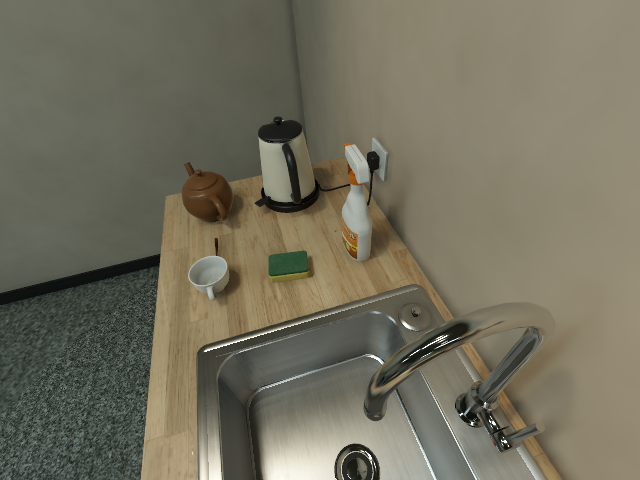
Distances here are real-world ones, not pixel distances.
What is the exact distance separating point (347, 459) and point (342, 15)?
3.473ft

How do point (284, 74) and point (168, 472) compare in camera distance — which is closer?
point (168, 472)

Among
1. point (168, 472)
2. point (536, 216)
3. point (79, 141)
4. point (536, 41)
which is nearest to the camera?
point (536, 41)

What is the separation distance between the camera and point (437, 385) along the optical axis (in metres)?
0.570

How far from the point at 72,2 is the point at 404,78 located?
128.4cm

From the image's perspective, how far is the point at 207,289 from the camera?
68.8 centimetres

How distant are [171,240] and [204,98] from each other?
88.5cm

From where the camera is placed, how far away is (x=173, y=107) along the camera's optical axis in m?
1.456

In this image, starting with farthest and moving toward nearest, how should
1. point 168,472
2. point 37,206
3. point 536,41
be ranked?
point 37,206 > point 168,472 > point 536,41

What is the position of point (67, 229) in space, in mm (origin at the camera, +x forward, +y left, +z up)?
(1717, 1370, 57)

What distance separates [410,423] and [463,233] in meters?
0.429

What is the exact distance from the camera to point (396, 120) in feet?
2.274

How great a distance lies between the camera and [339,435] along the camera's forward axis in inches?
26.63

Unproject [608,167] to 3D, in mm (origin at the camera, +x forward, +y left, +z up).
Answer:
(304, -277, 70)

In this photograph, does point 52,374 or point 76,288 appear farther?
point 76,288

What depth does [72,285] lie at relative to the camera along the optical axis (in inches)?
77.44

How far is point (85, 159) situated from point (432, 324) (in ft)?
5.524

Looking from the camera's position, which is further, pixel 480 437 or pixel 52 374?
pixel 52 374

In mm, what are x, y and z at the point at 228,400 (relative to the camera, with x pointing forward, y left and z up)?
(631, 182, -320)

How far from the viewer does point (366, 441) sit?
665 millimetres

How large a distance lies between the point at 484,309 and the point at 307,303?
0.477 meters

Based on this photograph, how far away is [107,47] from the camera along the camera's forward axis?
1.244 metres

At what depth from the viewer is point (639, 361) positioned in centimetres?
32.2
